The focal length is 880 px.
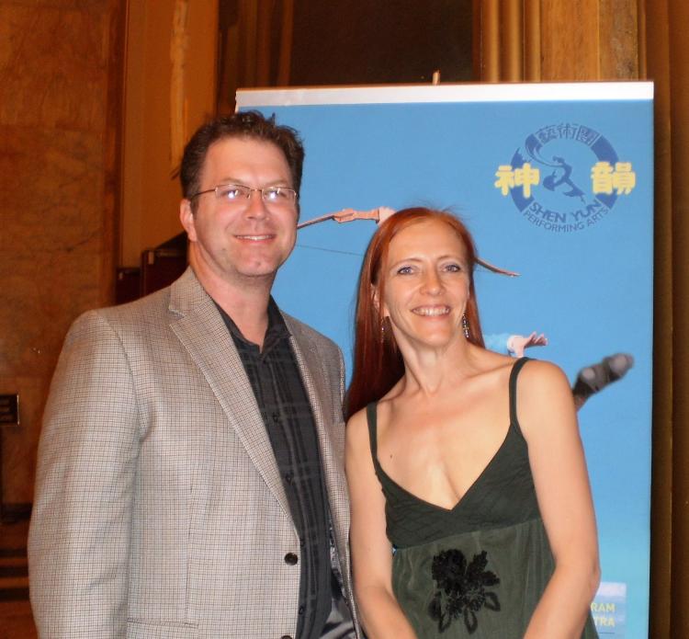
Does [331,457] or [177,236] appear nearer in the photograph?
[331,457]

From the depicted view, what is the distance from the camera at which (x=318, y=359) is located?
2475 millimetres

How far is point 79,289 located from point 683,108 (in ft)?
22.4

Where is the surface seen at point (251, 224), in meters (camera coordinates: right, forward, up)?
(-0.24, 2.24, 0.24)

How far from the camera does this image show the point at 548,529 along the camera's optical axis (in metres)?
2.08

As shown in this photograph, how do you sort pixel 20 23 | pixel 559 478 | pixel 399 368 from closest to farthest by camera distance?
1. pixel 559 478
2. pixel 399 368
3. pixel 20 23

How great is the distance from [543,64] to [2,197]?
6.30m

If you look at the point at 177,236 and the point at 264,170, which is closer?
the point at 264,170

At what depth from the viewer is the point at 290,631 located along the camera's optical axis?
2.04 metres

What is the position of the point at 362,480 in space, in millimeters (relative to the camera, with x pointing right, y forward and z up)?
(47, 2316, -422)

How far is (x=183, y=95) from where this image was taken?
23.6 feet

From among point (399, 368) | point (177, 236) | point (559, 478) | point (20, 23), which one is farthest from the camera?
point (20, 23)

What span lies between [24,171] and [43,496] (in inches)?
282

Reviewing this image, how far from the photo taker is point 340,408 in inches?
98.7

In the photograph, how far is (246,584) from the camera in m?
2.01

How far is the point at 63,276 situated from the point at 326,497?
691 cm

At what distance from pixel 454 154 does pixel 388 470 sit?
1.06 meters

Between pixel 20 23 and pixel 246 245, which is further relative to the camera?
pixel 20 23

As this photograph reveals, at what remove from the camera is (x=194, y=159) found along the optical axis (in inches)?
92.4

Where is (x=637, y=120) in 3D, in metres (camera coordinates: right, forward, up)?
(0.89, 2.69, 0.60)

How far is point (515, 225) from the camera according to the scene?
275 centimetres

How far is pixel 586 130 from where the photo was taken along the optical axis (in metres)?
2.71

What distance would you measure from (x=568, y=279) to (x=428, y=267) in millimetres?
635
